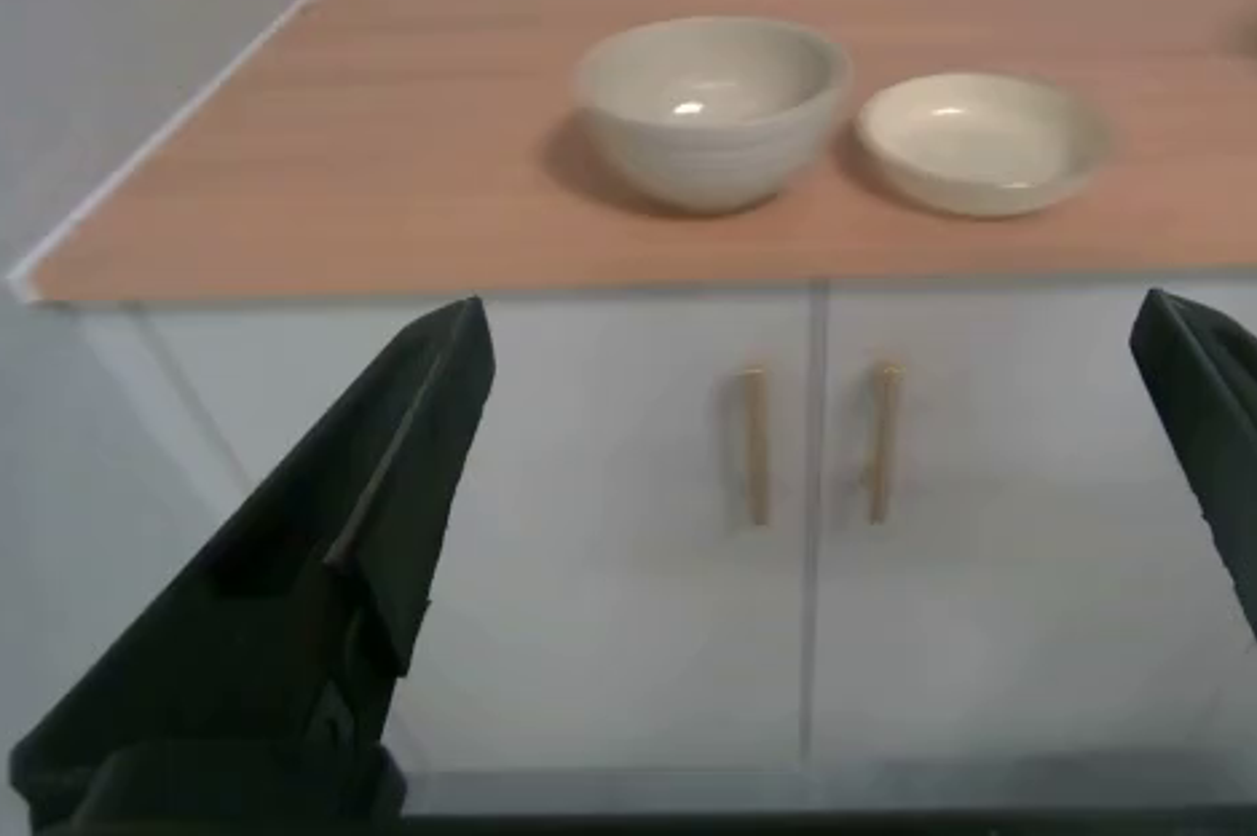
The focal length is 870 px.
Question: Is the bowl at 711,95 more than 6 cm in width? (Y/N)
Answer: Y.

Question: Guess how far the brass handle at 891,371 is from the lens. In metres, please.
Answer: 0.501 m.

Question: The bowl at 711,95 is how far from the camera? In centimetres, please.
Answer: 50.7 cm.

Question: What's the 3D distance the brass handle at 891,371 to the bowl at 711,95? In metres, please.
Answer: 0.192 m.

